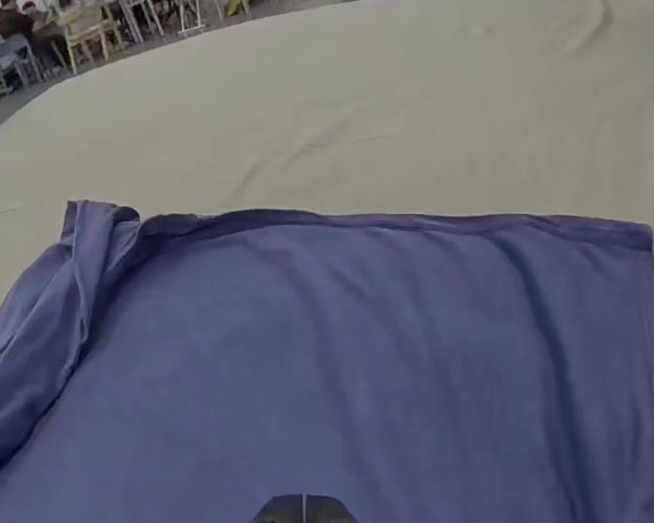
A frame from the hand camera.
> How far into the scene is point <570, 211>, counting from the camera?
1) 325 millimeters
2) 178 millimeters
1
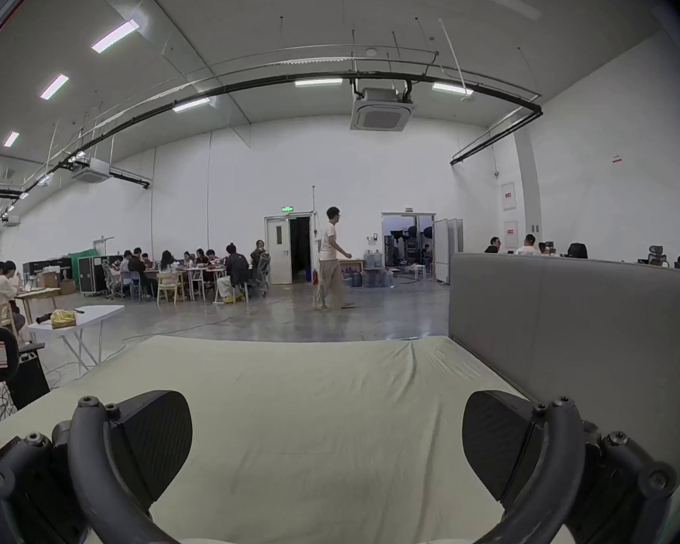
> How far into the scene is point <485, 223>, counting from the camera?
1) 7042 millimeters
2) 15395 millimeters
1
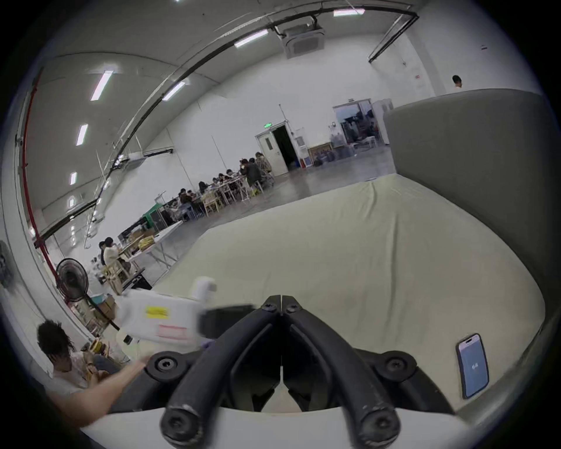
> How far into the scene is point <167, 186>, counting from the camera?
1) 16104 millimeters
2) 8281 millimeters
2
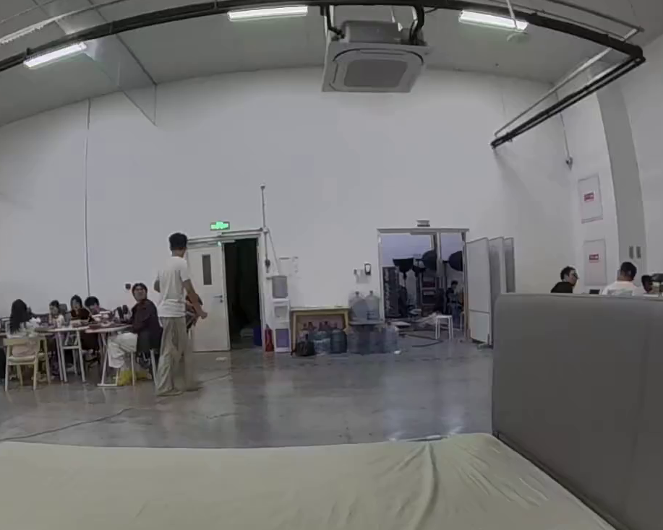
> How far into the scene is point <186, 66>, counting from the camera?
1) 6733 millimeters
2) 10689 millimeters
1
